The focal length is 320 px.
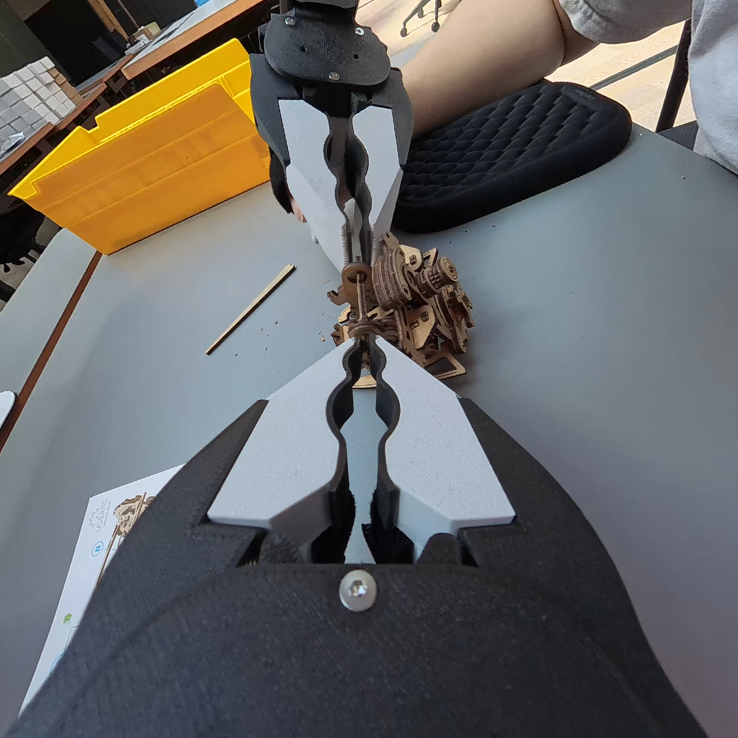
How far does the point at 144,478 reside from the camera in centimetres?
21.2

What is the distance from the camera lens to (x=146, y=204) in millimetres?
397

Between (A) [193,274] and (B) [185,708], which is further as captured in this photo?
(A) [193,274]

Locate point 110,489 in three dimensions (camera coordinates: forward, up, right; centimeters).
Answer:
(21.6, -8.1, -17.4)

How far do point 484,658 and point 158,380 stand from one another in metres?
0.290

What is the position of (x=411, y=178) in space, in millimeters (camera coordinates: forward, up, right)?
(266, 159, 36)

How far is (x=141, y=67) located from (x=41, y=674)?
176.6cm

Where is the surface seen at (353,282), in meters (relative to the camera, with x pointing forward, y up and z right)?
(0.155, 0.042, -0.008)

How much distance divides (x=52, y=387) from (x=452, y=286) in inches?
15.10

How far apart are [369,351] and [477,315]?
9.0 centimetres

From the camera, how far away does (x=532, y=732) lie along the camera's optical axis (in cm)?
3.8

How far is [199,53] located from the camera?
123.9 cm

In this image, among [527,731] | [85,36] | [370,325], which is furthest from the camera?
[85,36]

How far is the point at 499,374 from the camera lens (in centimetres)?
17.0

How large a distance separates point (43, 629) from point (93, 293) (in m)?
0.362

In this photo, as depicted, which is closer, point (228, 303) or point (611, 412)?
point (611, 412)

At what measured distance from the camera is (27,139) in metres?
1.940

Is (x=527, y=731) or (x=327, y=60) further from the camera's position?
(x=327, y=60)

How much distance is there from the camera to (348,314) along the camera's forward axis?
17.8 cm

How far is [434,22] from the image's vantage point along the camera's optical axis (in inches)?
105.70

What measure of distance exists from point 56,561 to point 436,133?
0.428m

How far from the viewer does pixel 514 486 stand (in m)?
0.070

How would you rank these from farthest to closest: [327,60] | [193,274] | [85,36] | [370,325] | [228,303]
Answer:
[85,36] > [193,274] > [228,303] > [327,60] > [370,325]
